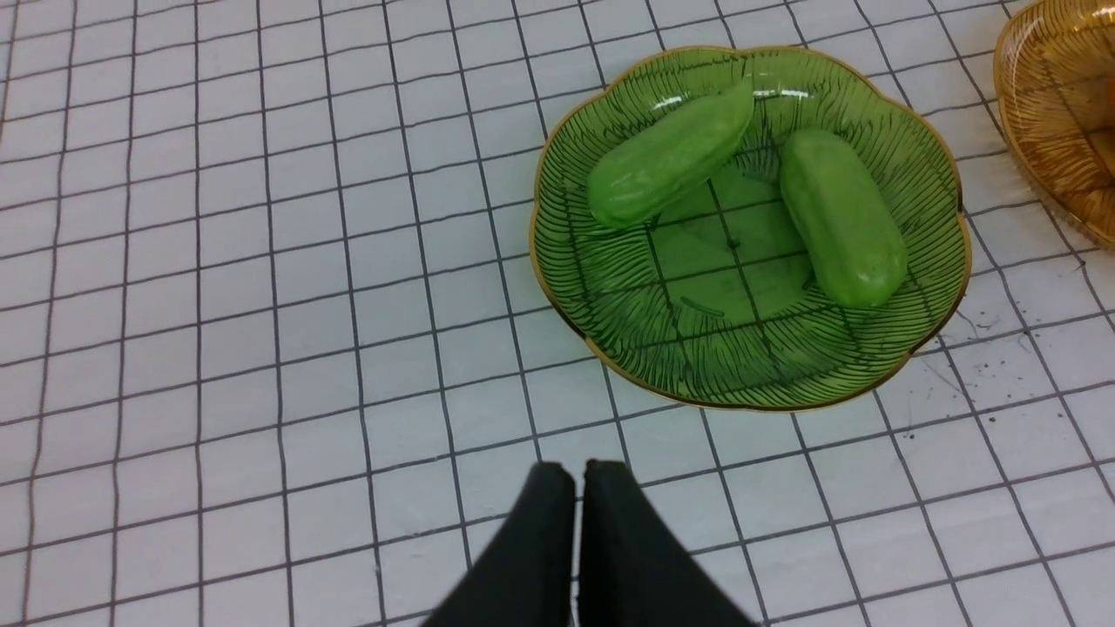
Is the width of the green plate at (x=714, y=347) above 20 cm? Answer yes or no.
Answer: Yes.
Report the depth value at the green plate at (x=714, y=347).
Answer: Approximately 456 mm.
